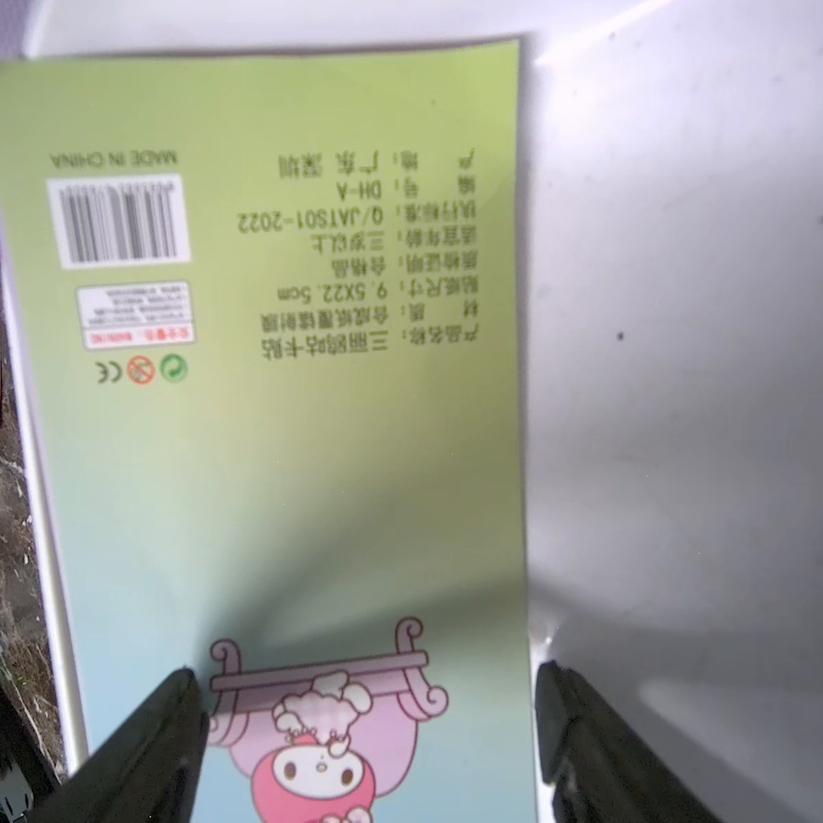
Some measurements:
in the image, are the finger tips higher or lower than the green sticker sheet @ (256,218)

The finger tips are lower in the image.

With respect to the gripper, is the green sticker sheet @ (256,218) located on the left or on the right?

Left!

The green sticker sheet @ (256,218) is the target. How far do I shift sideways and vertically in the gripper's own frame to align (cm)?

It's 2.1 centimetres left and 8.1 centimetres up in the gripper's frame.

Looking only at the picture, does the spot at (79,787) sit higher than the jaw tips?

No.

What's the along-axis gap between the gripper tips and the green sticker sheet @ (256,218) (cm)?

Roughly 2.9 centimetres ahead of the tips.

